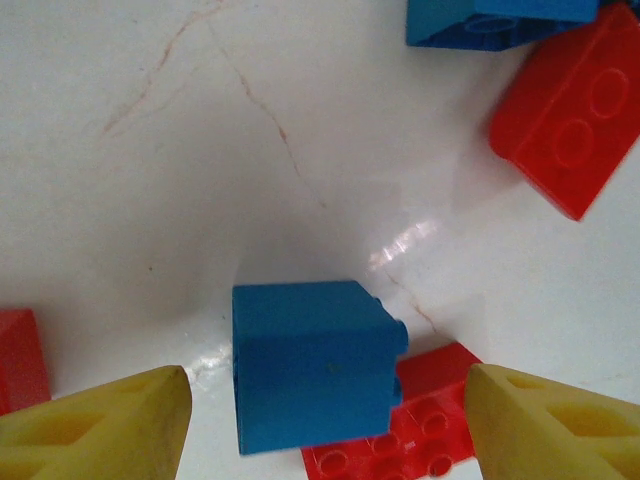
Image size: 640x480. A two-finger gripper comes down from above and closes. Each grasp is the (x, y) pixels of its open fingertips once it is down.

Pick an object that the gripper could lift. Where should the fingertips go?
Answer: [[168, 382], [426, 311]]

